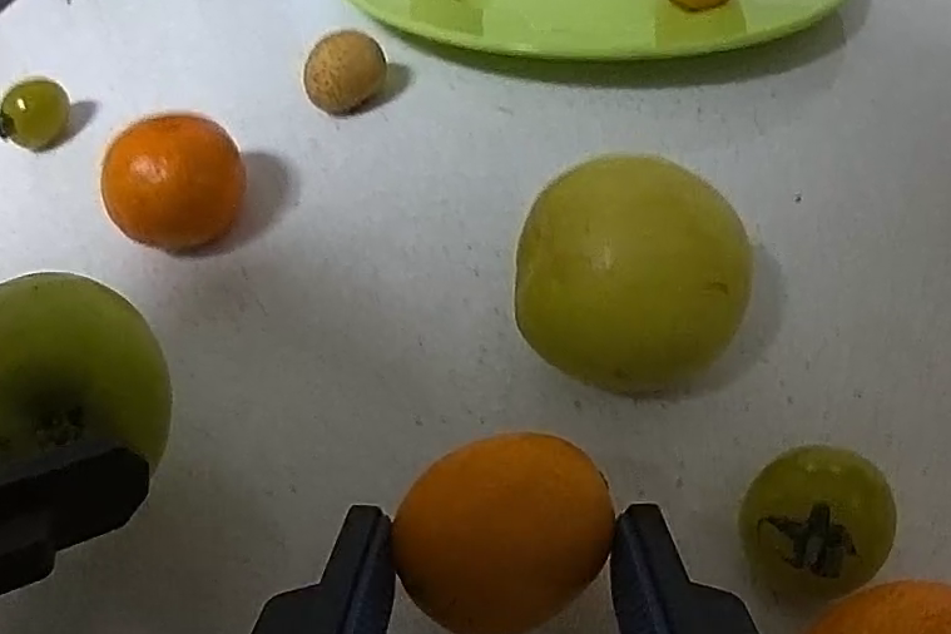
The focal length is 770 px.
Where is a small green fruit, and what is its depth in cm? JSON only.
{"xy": [34, 110], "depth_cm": 24.3}
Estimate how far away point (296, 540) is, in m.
0.15
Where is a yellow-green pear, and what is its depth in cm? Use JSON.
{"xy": [630, 271], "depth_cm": 14.1}
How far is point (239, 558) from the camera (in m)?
0.15
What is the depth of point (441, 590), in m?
0.11
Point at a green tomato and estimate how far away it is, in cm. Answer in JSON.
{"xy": [820, 519], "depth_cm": 12.3}
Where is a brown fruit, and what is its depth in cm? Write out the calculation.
Position in the image: (343, 72)
Edge pixels: (309, 100), (378, 44)
Size in pixels = √((378 - 309)² + (100 - 44)²) = 89 px
Physical size ≈ 2.8 cm
Depth = focal length × physical size / size in pixels = 770 × 2.8 / 89 = 24.2 cm
